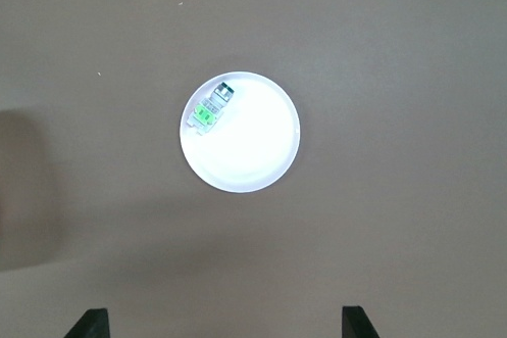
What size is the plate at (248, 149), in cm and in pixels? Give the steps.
Real size ≈ 18.5 cm
Edge pixels: (239, 71), (239, 192)
Apparent size = 192 - 71 = 121 px
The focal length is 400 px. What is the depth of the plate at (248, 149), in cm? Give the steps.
Distance = focal length * real size / apparent size = 400 * 18.5 / 121 = 61.2 cm
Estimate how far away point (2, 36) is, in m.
0.61
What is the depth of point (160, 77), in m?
0.61
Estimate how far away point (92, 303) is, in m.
0.66
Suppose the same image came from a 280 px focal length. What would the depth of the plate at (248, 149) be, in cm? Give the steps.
Distance = focal length * real size / apparent size = 280 * 18.5 / 121 = 42.8 cm
